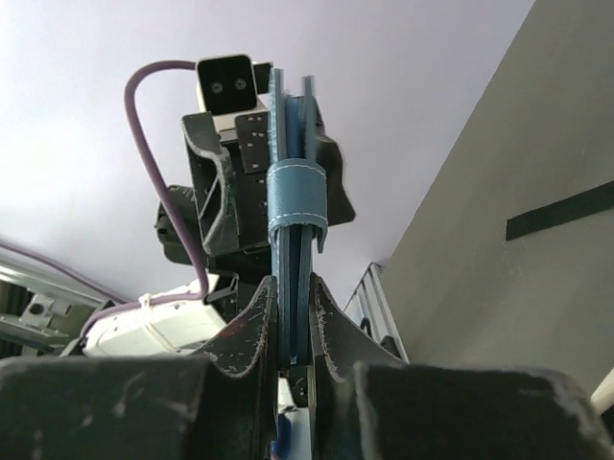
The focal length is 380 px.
camera range to the spot at x=262, y=46 (millimetres) ... 589
the spot at x=536, y=58 z-depth (millimetres) ... 470
true distance the spot at x=262, y=46 to the spot at x=105, y=256 (millimetres) ... 493
the spot at x=518, y=226 distance from lens (millimetres) ... 389
depth separation the spot at x=513, y=160 to the spot at x=273, y=31 (millimetres) ... 143
depth reading for the spot at x=105, y=256 (millimetres) ... 733
sensor-to-spot at x=273, y=290 distance (millimetres) ... 121
